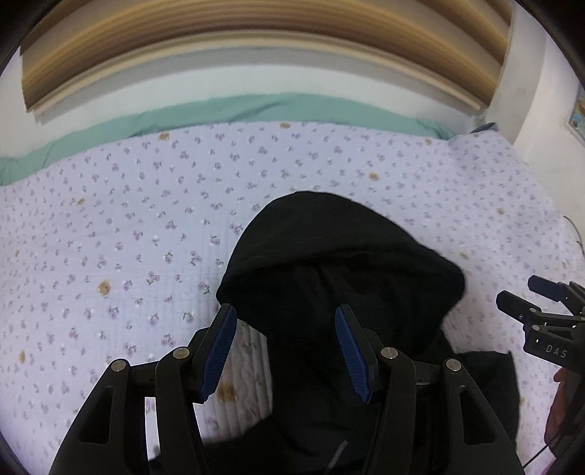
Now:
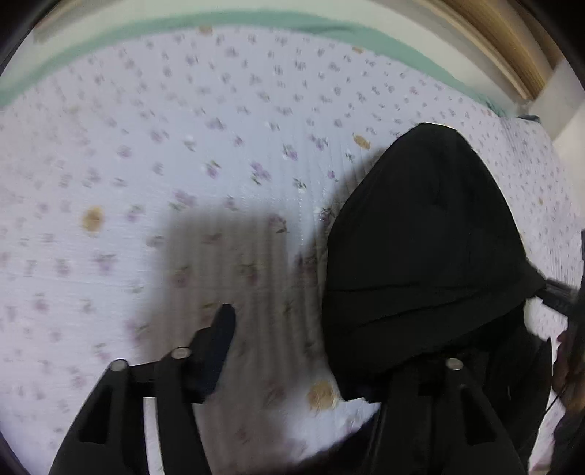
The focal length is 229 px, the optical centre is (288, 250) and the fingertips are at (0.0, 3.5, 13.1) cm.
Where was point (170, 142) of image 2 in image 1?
[147, 237]
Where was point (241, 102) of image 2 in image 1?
[191, 201]
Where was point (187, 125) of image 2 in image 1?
[156, 223]
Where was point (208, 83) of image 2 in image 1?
[169, 186]
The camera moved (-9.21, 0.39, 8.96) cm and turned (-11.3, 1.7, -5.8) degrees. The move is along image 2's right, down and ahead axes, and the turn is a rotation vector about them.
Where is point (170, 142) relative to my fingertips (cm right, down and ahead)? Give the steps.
Match in image 1: (147, 237)
Lens distortion: too large to triangulate
Depth by eye ~ 15.7 cm
Right of the camera ~ -9.9 cm
Down from the camera ~ -9.1 cm
From the fingertips = (right, down, depth) - fingertips = (-9.9, -9.1, 15.7) - (0.0, 3.5, 13.1) = (-9.9, -12.6, 2.6) cm
Between the fingers? no
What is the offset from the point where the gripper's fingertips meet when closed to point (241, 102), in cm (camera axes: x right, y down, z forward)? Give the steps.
Match in image 1: (191, 201)
Lens distortion: too large to triangulate
Depth by eye ~ 18.7 cm
Right of the camera ~ -4.6 cm
Down from the camera ~ -14.6 cm
From the fingertips = (right, down, depth) - fingertips = (-4.6, -14.6, 18.7) - (0.0, 3.5, 13.1) = (-4.6, -18.1, 5.6) cm
Between the fingers? no
